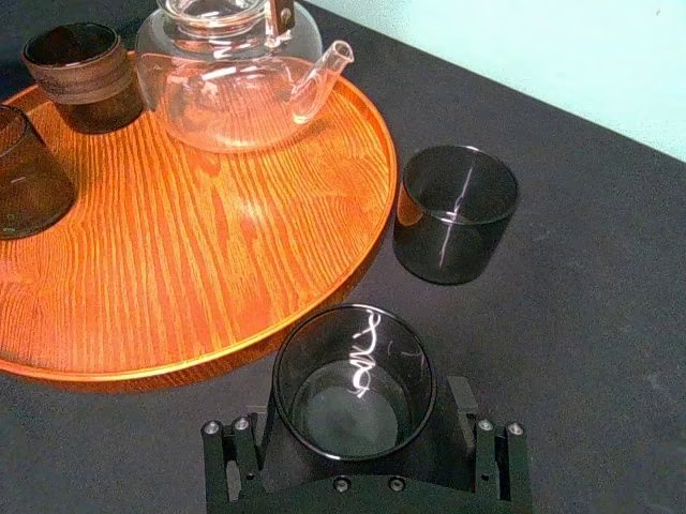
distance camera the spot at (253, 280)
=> 0.26 metres
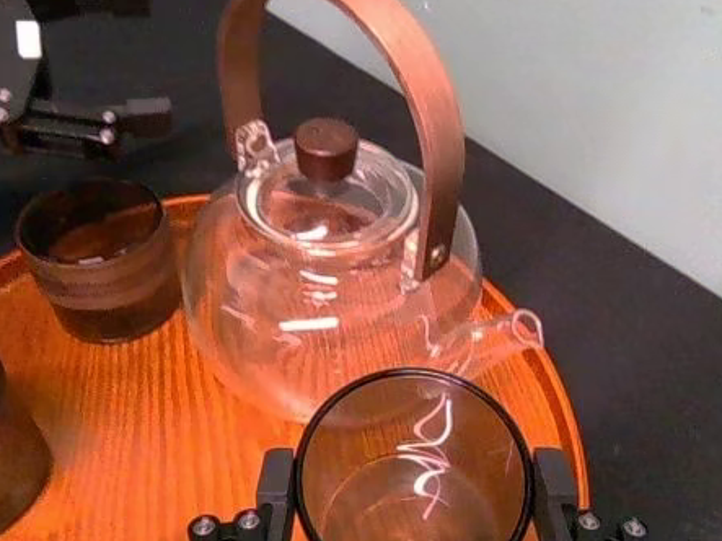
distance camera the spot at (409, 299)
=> 0.26 metres
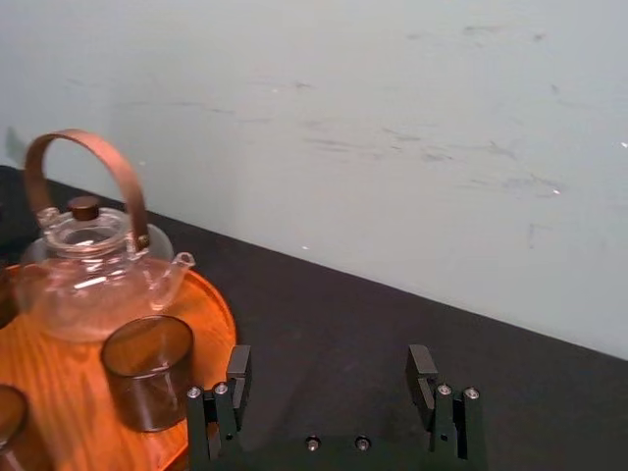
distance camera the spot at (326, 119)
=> 0.43 metres
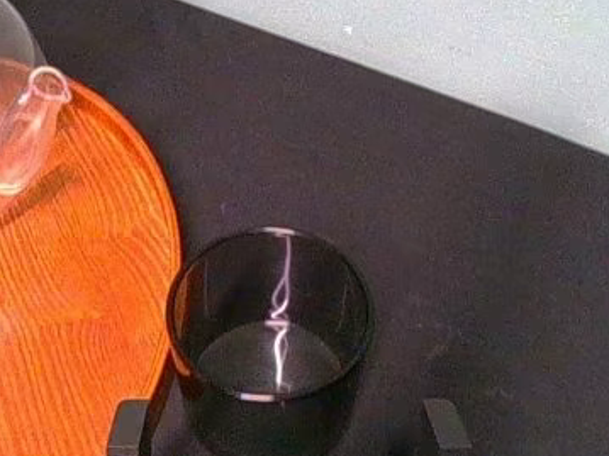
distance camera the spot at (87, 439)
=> 0.23 metres
